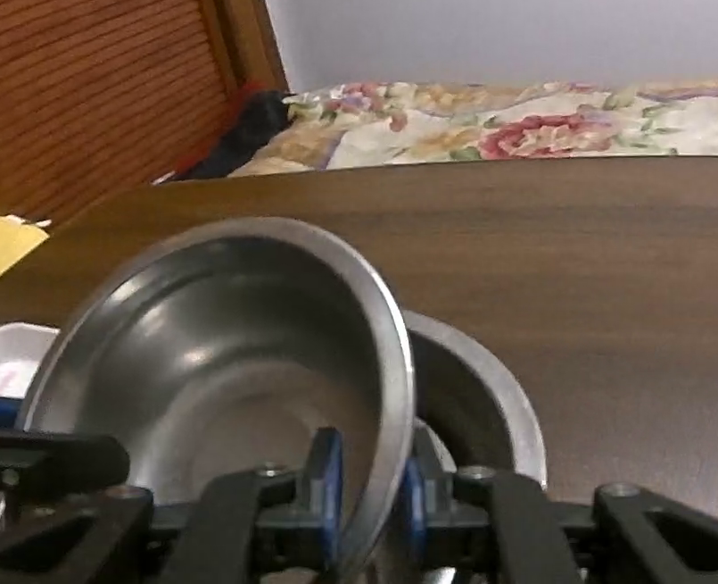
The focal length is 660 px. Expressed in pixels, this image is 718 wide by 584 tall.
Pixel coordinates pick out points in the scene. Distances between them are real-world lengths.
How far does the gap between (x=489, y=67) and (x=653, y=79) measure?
1.859 ft

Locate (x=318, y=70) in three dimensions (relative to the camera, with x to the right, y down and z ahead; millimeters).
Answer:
(-157, -852, 2456)

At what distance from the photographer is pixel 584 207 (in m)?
0.376

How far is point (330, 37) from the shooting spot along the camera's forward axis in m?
2.346

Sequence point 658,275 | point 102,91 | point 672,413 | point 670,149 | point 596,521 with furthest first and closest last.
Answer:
point 102,91 → point 670,149 → point 658,275 → point 672,413 → point 596,521

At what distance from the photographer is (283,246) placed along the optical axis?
16.9 centimetres

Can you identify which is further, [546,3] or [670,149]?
[546,3]

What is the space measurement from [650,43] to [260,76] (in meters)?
1.392

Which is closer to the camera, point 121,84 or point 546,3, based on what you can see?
point 121,84

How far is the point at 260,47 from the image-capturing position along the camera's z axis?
2.340 meters

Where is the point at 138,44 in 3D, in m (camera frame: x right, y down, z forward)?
(-0.447, -0.498, 1.218)

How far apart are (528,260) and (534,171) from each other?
116 millimetres

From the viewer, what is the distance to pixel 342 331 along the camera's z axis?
0.568ft

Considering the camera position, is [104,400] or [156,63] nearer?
[104,400]

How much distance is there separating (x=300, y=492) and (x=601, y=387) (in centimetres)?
17.8

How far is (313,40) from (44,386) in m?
2.414

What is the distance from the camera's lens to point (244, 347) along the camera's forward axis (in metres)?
0.194

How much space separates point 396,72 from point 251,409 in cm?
229.6

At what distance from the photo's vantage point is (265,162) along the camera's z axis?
1298 millimetres

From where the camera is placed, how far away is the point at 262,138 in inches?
54.58

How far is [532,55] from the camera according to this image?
6.771ft

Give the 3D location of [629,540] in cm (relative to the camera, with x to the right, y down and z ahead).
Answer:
(3.5, 3.2, 7.6)

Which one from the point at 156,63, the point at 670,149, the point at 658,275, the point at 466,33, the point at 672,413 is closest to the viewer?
the point at 672,413
